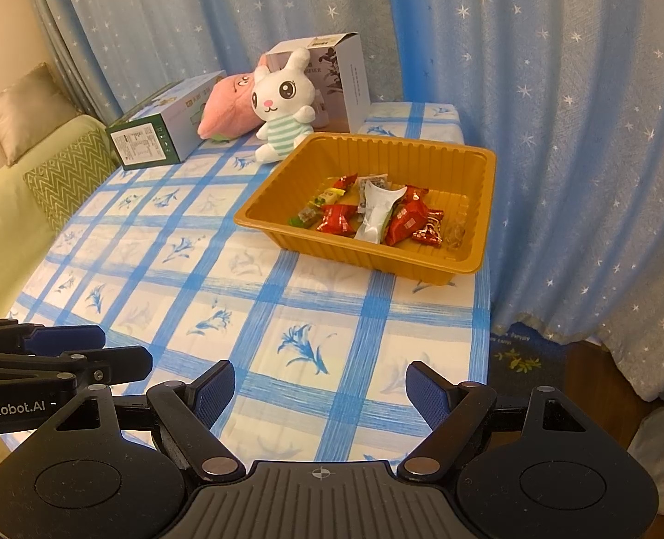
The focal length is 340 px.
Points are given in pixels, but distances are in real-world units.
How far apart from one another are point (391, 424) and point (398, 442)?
0.059 feet

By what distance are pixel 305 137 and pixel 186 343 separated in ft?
1.11

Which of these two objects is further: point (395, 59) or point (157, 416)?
point (395, 59)

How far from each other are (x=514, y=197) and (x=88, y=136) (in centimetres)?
162.7

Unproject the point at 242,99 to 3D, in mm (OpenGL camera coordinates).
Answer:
(-176, 345, -621)

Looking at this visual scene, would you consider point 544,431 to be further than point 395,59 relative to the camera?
No

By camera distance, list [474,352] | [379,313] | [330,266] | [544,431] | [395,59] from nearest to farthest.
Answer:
[544,431], [474,352], [379,313], [330,266], [395,59]

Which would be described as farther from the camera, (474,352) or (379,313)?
(379,313)

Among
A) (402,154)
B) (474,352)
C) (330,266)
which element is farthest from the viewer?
(402,154)

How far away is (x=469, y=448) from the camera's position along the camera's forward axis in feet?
0.21

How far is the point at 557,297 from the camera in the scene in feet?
2.91

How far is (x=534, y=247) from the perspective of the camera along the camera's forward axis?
0.77 meters

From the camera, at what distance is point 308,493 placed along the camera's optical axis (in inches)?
1.93

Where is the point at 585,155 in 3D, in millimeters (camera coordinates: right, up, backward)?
(526, 241, -546)

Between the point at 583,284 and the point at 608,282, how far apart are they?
8.3 cm

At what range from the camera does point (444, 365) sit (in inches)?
11.95

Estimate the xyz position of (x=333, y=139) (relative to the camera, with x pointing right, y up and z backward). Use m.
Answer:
(0.003, 0.192, -0.486)

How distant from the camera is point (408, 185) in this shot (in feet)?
1.49

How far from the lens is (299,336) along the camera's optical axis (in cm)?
35.4

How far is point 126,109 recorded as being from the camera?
1247 mm

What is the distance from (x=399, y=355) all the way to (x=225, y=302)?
214mm

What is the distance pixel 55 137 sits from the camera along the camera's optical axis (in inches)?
43.55

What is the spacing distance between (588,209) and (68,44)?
2028 millimetres
